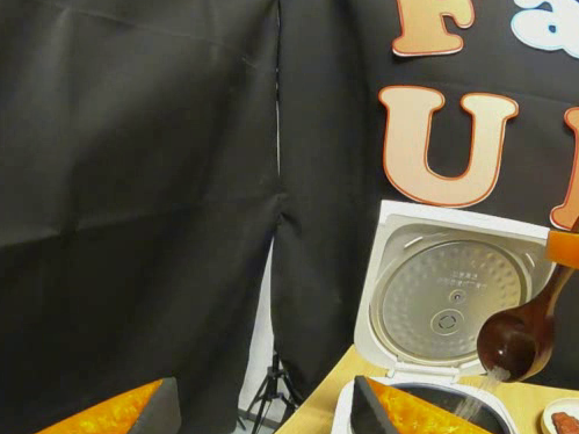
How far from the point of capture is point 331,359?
3.596 ft

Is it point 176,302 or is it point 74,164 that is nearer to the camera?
point 74,164

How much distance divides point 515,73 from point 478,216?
604mm

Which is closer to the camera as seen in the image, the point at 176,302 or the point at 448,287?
the point at 448,287

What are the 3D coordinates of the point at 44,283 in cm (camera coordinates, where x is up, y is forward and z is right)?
(-10.7, 44.9, -35.7)

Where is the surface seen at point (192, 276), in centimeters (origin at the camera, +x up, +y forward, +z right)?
(-15.3, 80.8, -22.0)

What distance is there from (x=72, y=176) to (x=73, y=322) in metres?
0.267

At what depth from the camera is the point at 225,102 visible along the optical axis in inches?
32.28

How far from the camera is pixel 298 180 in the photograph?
1063mm

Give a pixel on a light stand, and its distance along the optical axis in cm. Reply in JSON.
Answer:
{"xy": [270, 393], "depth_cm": 121.4}

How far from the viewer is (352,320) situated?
105.5cm

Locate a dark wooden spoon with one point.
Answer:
(522, 331)

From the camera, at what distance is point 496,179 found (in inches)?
30.25

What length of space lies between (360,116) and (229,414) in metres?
1.209

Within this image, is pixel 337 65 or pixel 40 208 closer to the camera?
pixel 40 208

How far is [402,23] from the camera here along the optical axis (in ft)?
2.784

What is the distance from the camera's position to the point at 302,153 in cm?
104.7

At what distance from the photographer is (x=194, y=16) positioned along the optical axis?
677mm

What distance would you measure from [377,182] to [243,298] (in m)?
0.529
